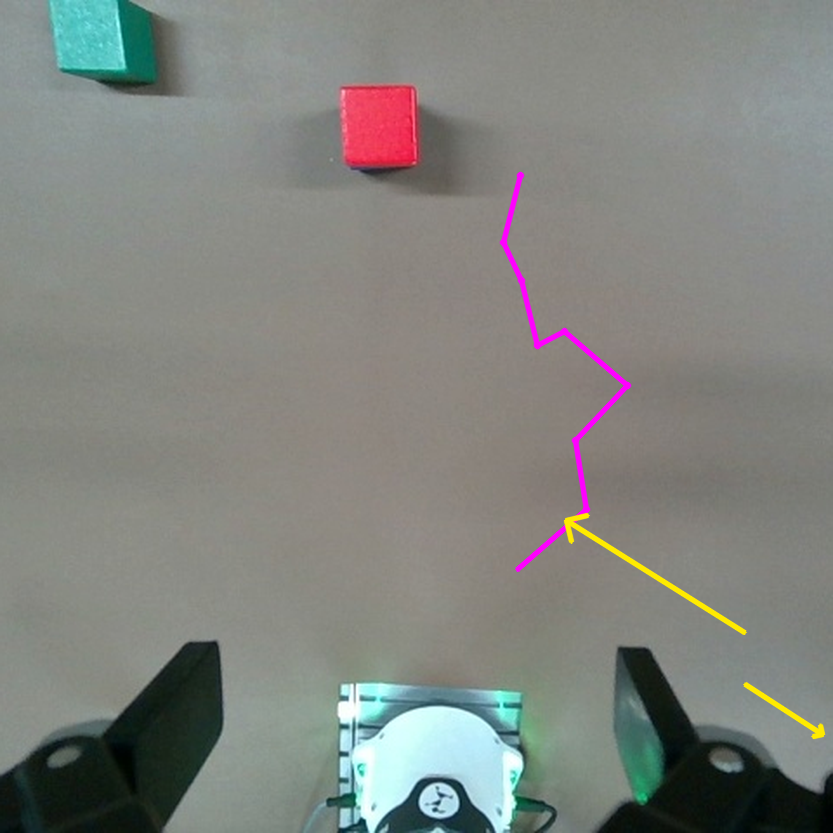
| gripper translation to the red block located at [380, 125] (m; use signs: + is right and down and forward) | -0.047, -0.225, +0.324 |
